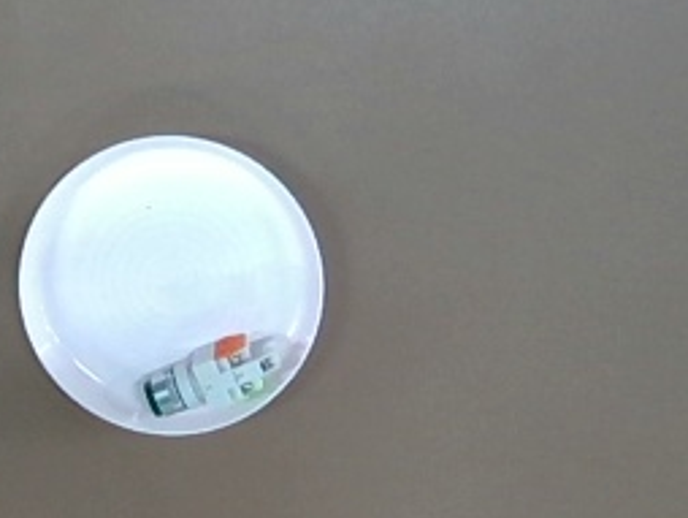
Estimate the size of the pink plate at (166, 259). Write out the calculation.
Real size ≈ 18.4 cm
Edge pixels: (20, 286), (323, 286)
Size in the image = 323 − 20 = 303 px
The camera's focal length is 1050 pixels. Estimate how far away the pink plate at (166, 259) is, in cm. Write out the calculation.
Distance from the camera = focal length × real size ÷ size in the image = 1050 × 18.4 ÷ 303 = 63.8 cm
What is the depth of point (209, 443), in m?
0.663
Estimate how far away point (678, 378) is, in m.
0.650
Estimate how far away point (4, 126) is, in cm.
64.0
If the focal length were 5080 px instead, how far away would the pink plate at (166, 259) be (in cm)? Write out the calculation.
Distance from the camera = focal length × real size ÷ size in the image = 5080 × 18.4 ÷ 303 = 308.5 cm
